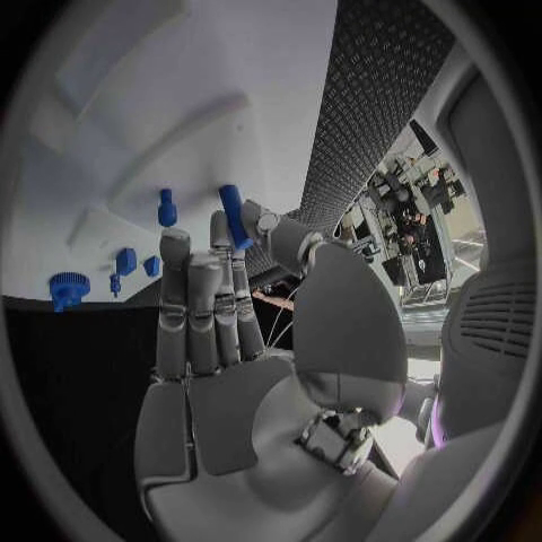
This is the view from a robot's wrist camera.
- the blue peg @ (234, 216) depth from viewpoint: 0.11 m
- depth reading for pixel (140, 294): 0.26 m
- farther object (pixel (348, 191) | pixel (379, 133)): pixel (348, 191)
- sensor-to-pixel (331, 184) distance: 0.19 m
- pixel (273, 121) z distance from camera: 0.08 m
